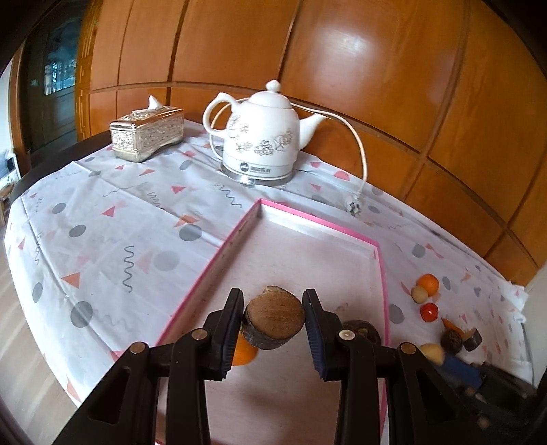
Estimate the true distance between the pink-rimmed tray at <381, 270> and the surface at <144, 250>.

Best guess: 29.4 centimeters.

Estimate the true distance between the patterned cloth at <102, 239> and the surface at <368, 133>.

Best guess: 54.3 centimeters.

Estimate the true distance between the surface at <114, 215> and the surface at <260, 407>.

Best guess: 30.9 centimeters.

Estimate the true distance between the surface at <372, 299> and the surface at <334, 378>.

Best guess: 19.0 centimeters.

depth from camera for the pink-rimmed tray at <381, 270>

I'd estimate 23.7 centimeters.

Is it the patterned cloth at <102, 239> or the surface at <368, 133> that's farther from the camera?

It would be the surface at <368, 133>.

